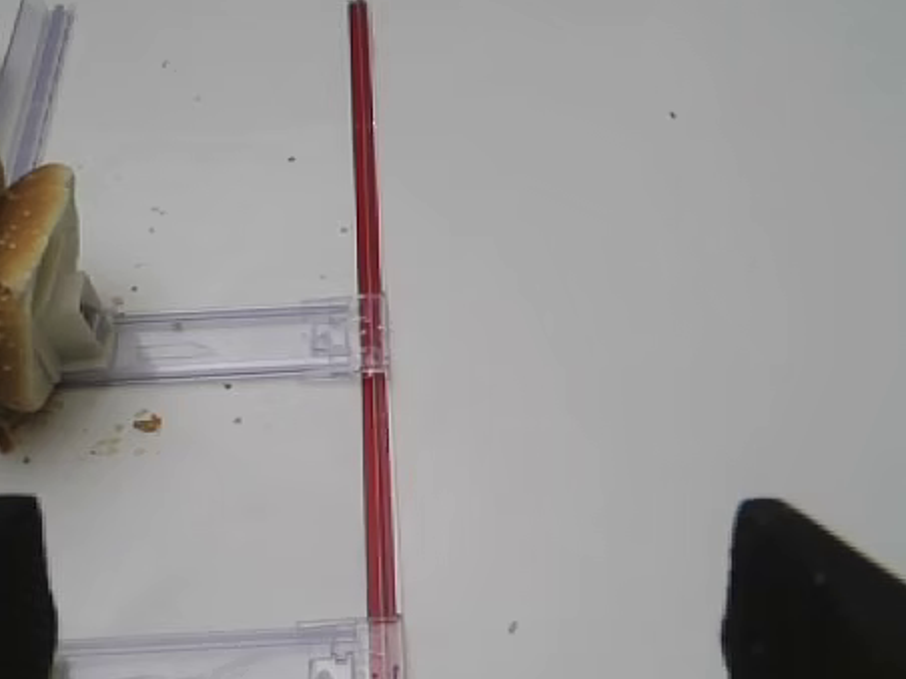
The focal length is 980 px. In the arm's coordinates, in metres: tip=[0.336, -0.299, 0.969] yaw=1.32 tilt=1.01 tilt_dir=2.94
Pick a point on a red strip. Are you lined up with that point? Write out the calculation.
Red strip: at (369, 355)
Spot straight below the gripper: below the picture
Error right in the picture ≈ -0.023 m
Error up in the picture ≈ 0.176 m
Picture right, in the arm's axes = (cos(yaw), sin(yaw)) = (cos(1.32), sin(1.32)) = (0.248, 0.969)
Picture up, in the arm's axes = (-sin(yaw), cos(yaw)) = (-0.969, 0.248)
Move = error right · picture right + error up · picture up = -0.023 · (0.248, 0.969) + 0.176 · (-0.969, 0.248) = (-0.176, 0.021) m
Goal = tip + move = (0.336, -0.299) + (-0.176, 0.021) = (0.160, -0.278) m
Length of the move = √((-0.176)² + 0.021²) = 0.177 m
Lined up (within 0.02 m)? 0.177 ≥ 0.02, so no
